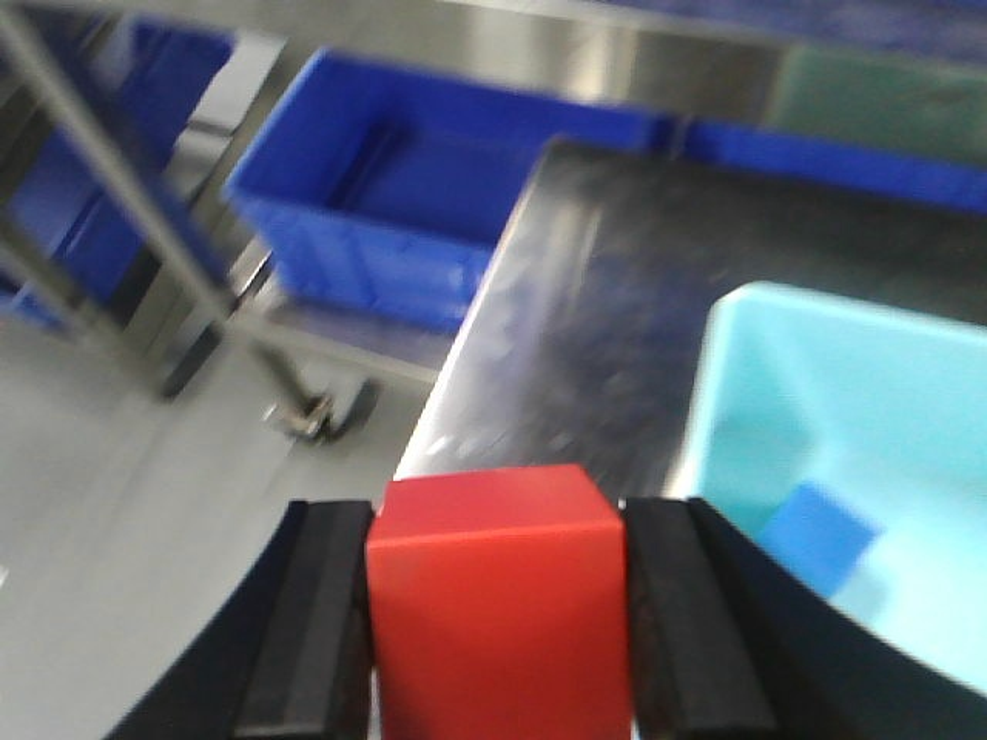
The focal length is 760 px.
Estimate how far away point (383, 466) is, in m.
1.274
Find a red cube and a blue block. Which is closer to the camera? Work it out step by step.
Red cube: at (498, 609), depth ≈ 9.8 cm
Blue block: at (818, 531), depth ≈ 32.2 cm
Compare the depths: 9.8 < 32.2
Answer: red cube
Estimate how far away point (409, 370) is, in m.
0.880
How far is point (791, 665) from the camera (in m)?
0.071
